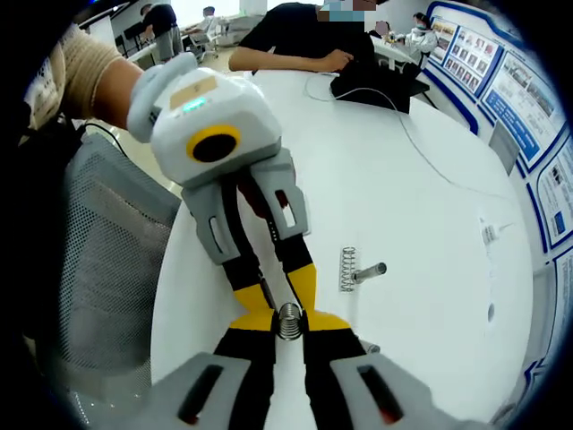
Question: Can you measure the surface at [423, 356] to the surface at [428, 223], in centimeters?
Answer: Just about 20.6 centimeters.

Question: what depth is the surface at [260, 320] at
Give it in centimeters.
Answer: 8.6 centimeters or so.

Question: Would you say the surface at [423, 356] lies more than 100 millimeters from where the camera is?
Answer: Yes.

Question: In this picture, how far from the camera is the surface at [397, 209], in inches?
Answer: Close to 9.9 inches.

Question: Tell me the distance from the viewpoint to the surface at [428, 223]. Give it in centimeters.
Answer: Approximately 24.7 centimeters.

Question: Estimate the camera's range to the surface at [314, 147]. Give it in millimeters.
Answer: It's 289 millimeters away.

